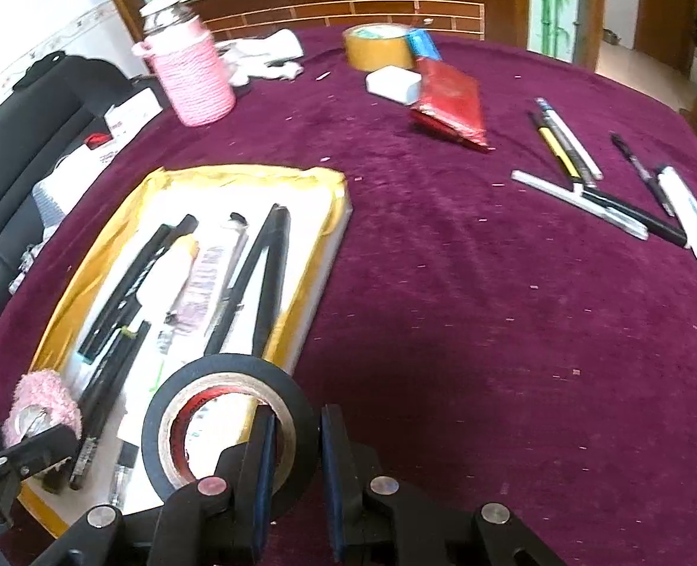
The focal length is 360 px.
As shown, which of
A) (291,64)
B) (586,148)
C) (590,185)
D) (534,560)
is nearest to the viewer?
(534,560)

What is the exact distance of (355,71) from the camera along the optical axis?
0.47 meters

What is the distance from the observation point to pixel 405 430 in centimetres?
20.0

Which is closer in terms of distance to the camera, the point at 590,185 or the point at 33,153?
the point at 590,185

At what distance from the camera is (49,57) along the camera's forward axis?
85.8 centimetres

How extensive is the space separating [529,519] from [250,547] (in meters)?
0.18

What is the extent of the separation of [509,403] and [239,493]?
0.18 meters

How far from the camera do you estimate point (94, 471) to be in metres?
0.18

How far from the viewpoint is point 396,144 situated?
356mm

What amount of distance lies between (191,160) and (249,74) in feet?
0.71

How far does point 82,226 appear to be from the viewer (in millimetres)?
350

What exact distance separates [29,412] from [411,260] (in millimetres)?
271

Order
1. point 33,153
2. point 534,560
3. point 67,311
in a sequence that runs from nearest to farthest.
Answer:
point 534,560, point 67,311, point 33,153

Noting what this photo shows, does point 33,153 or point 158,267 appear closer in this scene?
point 158,267

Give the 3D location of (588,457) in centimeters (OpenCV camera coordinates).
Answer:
(15.7, 10.2, 17.5)

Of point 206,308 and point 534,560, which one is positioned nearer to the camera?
point 534,560

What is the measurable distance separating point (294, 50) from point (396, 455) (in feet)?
1.87

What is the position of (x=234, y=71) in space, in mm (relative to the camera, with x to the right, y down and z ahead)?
(-155, -322, 460)

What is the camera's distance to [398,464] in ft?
0.62

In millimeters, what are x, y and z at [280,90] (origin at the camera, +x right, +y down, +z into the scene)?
(-86, -277, 462)

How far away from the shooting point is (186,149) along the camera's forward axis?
401 mm

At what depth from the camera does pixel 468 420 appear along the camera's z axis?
200 millimetres

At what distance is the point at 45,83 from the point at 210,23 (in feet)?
2.24
